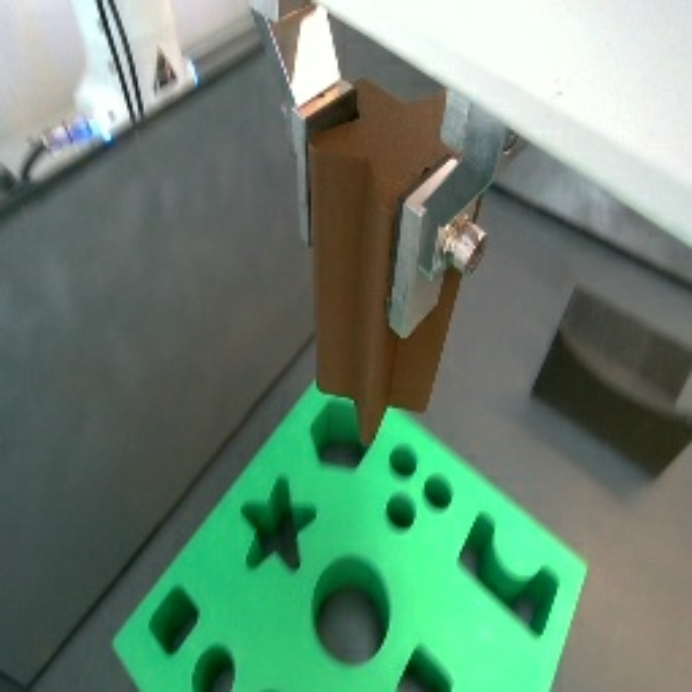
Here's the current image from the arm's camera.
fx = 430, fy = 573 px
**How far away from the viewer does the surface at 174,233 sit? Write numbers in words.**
Thirty-eight centimetres.

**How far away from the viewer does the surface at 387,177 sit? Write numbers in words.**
Thirteen centimetres.

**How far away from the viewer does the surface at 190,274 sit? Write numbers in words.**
Thirty-eight centimetres.

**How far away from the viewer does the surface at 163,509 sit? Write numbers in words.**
Thirty-six centimetres.

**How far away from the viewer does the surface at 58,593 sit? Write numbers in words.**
Thirty-one centimetres.

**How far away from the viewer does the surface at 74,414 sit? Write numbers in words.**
Thirty-two centimetres.

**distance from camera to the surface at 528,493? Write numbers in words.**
Thirty-seven centimetres.

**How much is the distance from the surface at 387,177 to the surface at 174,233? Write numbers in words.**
Twenty-nine centimetres.

